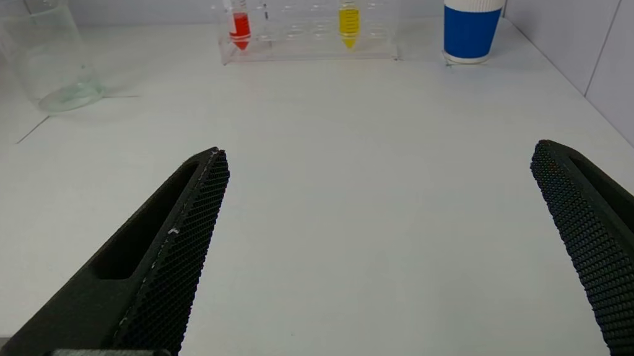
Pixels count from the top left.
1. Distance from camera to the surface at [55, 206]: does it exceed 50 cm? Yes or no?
No.
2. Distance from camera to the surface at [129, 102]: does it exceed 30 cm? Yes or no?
Yes.
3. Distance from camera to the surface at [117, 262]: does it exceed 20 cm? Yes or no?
No.
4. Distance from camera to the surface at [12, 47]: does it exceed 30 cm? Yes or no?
Yes.
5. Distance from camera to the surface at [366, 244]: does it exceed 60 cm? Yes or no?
No.
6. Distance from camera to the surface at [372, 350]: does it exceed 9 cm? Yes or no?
Yes.
